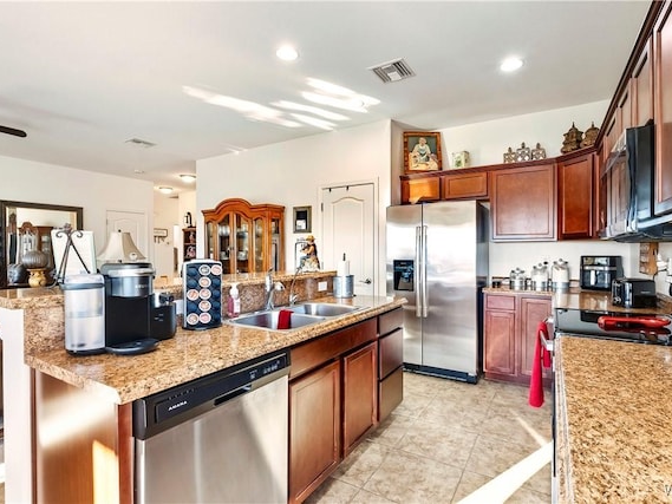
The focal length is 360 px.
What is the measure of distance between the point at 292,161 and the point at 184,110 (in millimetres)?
1457

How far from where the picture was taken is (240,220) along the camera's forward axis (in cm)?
511

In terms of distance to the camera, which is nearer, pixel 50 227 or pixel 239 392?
pixel 239 392

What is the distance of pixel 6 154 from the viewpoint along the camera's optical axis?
548 centimetres

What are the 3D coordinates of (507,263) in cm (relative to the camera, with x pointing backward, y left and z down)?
(-401, -194, 13)

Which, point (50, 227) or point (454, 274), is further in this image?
point (50, 227)

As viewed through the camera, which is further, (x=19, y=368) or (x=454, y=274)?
(x=454, y=274)

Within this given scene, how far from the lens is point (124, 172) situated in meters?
6.65

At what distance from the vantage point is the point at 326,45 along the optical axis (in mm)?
2550

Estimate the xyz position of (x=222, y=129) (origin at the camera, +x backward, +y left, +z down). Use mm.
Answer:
(-4398, 1348, -1469)

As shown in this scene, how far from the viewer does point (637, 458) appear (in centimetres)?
67

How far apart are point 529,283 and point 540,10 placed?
8.41 feet

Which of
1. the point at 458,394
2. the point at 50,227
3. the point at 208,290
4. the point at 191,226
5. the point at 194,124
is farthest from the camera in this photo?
the point at 191,226

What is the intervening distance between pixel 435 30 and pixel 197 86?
6.83 ft

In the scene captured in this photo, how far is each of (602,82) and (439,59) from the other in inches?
61.4

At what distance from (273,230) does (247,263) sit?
0.63 m

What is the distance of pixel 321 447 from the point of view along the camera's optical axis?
1929mm

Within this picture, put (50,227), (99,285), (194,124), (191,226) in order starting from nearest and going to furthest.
(99,285)
(194,124)
(50,227)
(191,226)

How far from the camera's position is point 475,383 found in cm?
349

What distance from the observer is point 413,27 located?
7.68ft

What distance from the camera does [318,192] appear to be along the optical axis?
4.62 metres

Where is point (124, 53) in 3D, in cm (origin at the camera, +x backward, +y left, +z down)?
(-271, 153, -145)

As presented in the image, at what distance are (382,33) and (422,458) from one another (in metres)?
2.78
